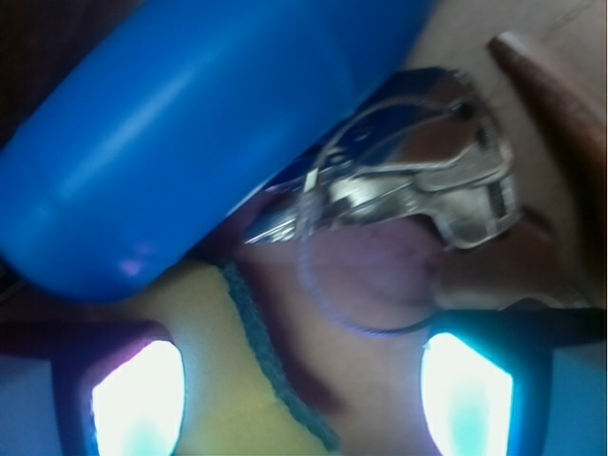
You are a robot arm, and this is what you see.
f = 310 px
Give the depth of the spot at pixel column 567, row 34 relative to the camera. 6.1 cm
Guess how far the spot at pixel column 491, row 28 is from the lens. 6.4 cm
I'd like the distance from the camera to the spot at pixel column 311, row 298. 8.6 cm
